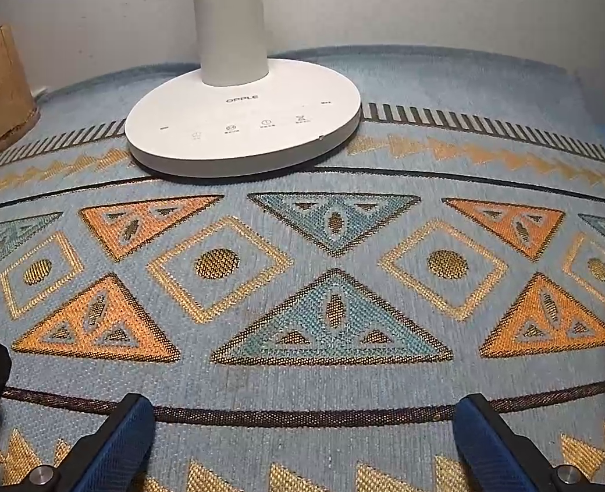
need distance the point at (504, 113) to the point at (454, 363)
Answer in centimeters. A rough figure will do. 24 cm
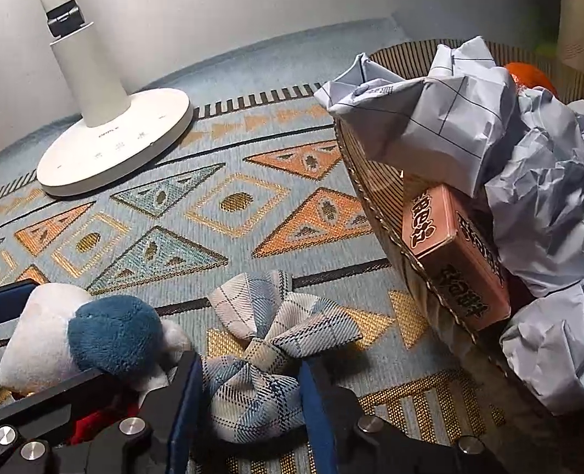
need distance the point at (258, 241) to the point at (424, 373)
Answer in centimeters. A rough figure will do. 10 cm
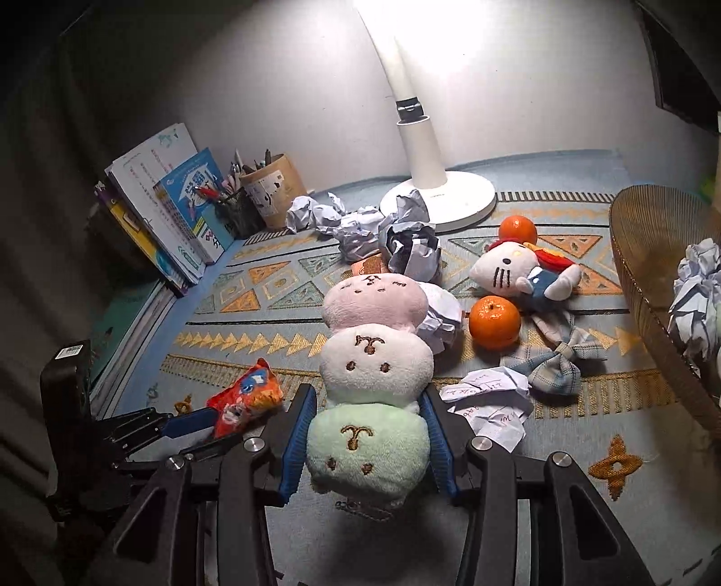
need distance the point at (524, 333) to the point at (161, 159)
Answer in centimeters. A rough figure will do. 62 cm
